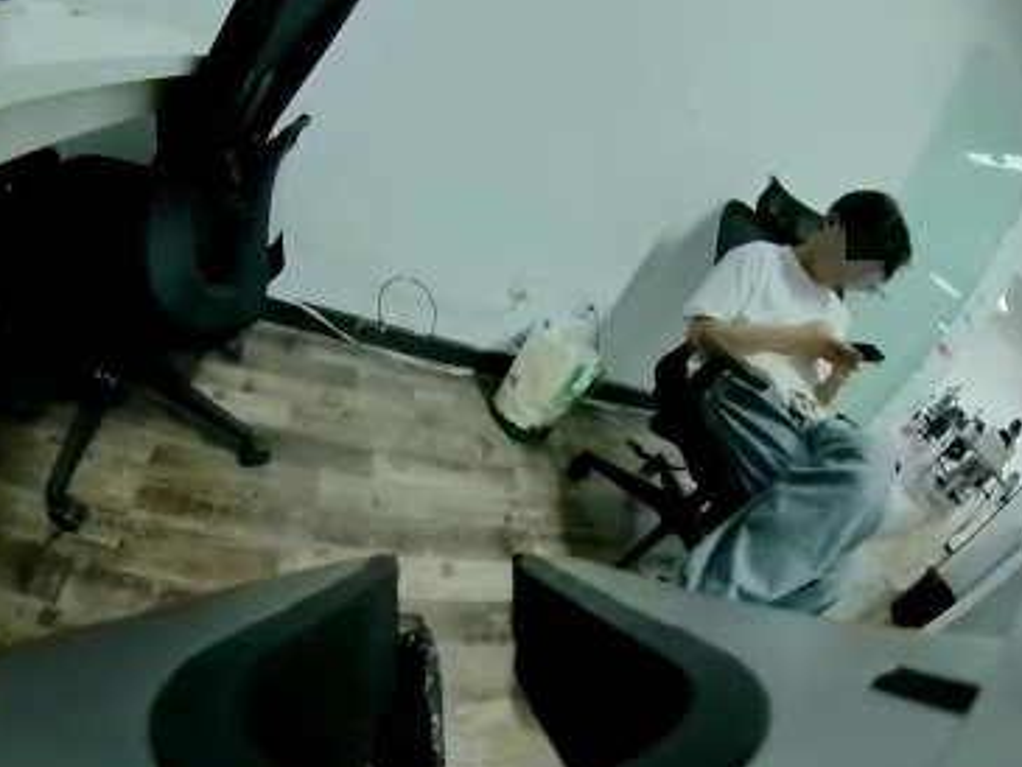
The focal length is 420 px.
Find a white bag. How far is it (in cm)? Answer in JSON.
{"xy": [550, 376], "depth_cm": 121.4}
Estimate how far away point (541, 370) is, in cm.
123.5
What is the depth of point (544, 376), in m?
1.23
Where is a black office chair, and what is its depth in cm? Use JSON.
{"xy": [222, 197], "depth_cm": 54.5}
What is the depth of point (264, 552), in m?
0.73
